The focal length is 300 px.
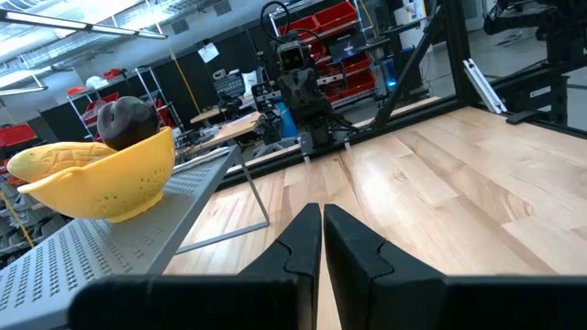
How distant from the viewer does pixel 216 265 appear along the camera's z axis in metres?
0.465

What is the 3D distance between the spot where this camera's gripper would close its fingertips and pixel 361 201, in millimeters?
391

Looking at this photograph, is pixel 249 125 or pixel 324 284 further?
pixel 249 125

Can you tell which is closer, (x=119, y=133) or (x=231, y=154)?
(x=119, y=133)

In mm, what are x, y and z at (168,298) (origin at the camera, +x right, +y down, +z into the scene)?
(-15, 15, 35)

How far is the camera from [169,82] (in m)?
4.884

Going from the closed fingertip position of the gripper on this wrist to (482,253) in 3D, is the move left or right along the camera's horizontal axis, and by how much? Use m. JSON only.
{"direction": "right", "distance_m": 0.185}

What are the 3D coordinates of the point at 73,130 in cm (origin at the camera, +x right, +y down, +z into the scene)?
(-372.0, -62.1, 492.1)

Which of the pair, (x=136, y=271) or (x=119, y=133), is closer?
(x=136, y=271)

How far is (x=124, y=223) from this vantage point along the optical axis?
0.314m

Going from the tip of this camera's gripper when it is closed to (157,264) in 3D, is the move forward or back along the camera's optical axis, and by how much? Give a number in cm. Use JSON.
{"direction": "forward", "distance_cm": 10.1}

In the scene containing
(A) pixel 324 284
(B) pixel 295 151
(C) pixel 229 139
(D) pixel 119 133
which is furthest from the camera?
(C) pixel 229 139

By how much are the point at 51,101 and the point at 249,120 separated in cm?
446.9

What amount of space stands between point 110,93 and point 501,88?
5.503 m

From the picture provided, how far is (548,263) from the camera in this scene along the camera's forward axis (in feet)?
0.890

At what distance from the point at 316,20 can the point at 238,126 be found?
2716mm

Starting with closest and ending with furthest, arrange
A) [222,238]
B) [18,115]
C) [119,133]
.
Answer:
1. [119,133]
2. [222,238]
3. [18,115]

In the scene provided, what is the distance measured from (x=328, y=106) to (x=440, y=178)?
34.4 centimetres

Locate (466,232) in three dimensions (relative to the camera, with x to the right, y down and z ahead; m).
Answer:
(0.197, 0.075, 0.341)

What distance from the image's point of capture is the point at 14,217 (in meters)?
2.346

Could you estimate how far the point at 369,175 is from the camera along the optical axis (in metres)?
0.561

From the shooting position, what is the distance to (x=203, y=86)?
4.933 meters

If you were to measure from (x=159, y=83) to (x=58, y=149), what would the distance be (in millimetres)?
5164

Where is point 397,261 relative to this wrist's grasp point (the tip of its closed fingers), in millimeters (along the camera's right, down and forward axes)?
(12, 1, -46)

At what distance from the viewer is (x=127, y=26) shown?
4383mm

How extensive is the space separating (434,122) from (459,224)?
15.64 inches

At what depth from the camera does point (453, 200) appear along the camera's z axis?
0.405m
